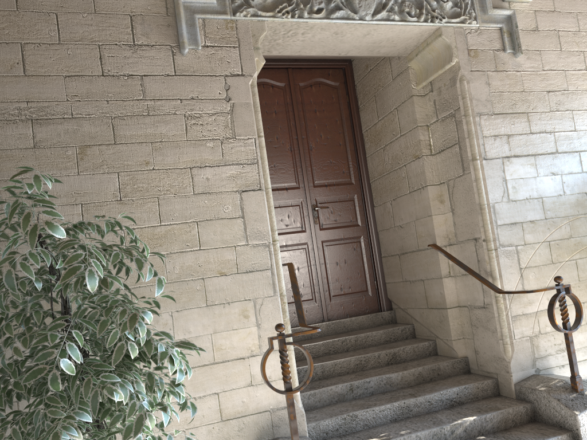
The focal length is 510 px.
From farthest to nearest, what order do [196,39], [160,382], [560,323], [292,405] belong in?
[560,323], [196,39], [292,405], [160,382]

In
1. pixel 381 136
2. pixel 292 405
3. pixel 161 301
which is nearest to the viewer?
pixel 292 405

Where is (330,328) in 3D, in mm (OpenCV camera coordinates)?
(278, 638, 3814)

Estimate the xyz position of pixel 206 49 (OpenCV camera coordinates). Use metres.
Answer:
(-0.44, -0.98, 2.57)

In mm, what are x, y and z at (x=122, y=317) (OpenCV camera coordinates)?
(-511, 219, 1515)

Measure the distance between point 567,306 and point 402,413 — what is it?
4.09 ft

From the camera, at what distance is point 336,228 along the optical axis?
3.99 meters

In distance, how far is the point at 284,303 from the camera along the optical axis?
2.56m

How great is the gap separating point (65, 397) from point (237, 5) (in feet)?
6.79

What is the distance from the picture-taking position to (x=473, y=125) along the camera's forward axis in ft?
10.0

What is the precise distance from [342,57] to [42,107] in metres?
2.05

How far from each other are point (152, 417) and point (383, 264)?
109 inches

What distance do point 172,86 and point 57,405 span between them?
5.27ft

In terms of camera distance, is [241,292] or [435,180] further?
[435,180]

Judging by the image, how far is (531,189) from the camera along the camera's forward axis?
10.2 ft

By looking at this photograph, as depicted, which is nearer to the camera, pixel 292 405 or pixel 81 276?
pixel 81 276

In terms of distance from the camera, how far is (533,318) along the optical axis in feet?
9.91

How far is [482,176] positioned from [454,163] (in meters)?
0.23

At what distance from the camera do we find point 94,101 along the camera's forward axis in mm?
2376

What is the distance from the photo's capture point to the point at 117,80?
2.42m

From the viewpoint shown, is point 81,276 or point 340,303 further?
point 340,303

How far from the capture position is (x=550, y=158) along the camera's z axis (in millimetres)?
3193

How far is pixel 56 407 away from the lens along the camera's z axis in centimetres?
149
